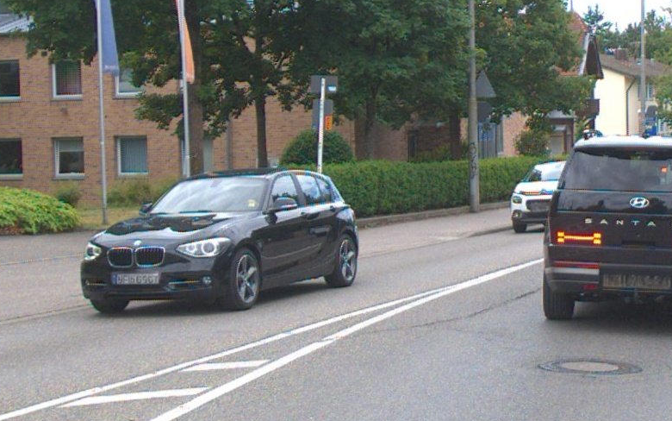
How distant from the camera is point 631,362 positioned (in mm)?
10952

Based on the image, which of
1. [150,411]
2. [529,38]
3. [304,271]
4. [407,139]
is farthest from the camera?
[407,139]

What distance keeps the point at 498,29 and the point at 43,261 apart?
27617 millimetres

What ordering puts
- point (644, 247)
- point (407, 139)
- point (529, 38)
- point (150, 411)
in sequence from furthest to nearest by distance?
point (407, 139) > point (529, 38) > point (644, 247) > point (150, 411)

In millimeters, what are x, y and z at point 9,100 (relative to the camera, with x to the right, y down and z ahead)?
(-13232, -4289, 57774)

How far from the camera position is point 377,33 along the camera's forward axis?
3456cm

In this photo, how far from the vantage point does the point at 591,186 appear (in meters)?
12.1

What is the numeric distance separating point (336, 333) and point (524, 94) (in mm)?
38457

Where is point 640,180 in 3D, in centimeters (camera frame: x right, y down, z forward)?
(308, -29, 1390)

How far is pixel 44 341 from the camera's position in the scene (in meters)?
12.6

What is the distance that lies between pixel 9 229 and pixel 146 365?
16126mm

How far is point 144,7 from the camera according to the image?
3447 cm

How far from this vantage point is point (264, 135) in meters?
43.6

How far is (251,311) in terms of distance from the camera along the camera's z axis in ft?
47.3

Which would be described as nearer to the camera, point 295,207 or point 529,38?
point 295,207

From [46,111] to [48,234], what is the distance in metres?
30.2

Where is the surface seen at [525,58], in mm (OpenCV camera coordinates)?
(6705, -5152, 48908)

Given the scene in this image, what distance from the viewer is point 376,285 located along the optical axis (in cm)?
1686

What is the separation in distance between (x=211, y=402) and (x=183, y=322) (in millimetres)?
4696

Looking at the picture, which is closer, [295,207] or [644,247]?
[644,247]

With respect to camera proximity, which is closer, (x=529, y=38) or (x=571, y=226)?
(x=571, y=226)

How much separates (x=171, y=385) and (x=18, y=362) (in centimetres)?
217

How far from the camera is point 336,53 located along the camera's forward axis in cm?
3617
